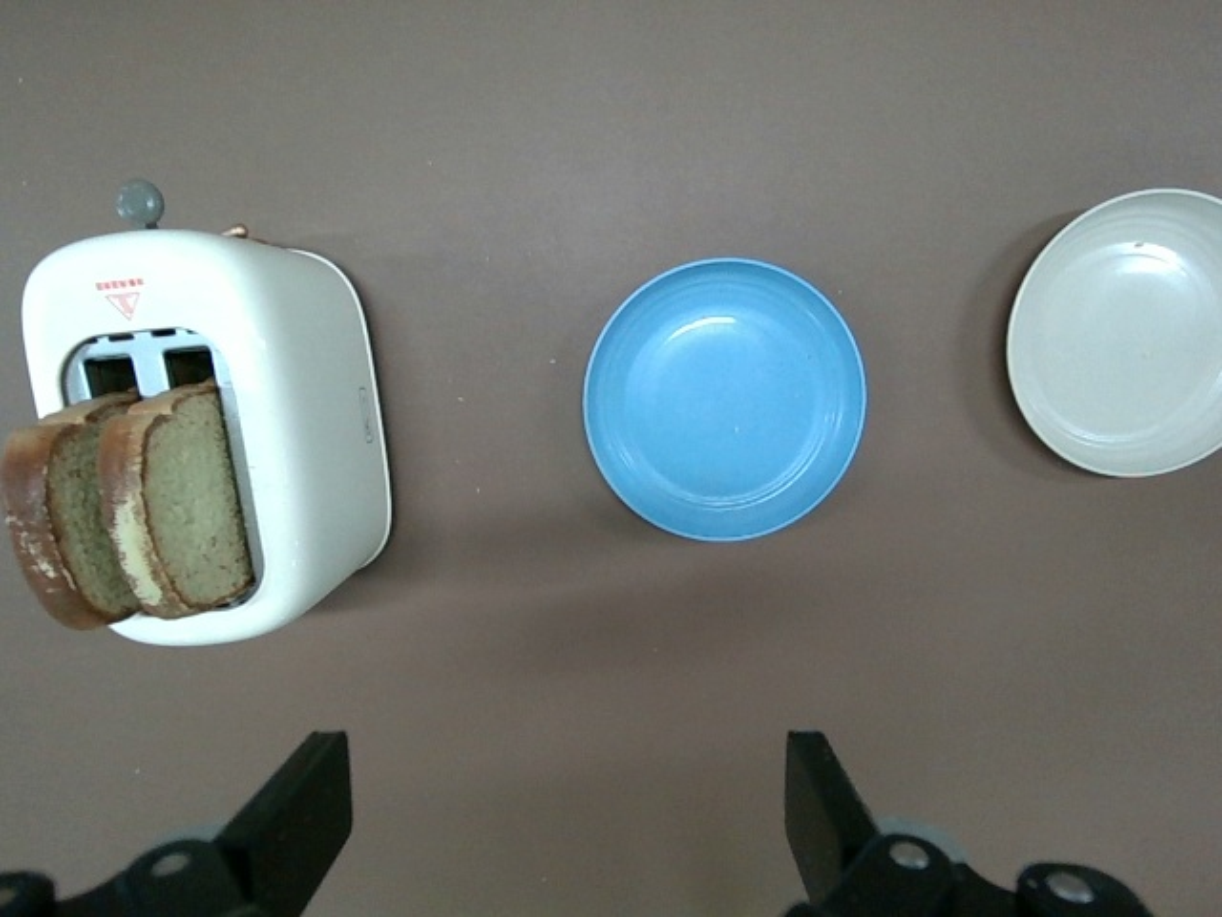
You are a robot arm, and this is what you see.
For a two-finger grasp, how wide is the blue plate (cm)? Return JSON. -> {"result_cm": 19.8}
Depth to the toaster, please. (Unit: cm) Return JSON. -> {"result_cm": 37.1}
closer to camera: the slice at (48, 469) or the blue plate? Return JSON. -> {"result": "slice"}
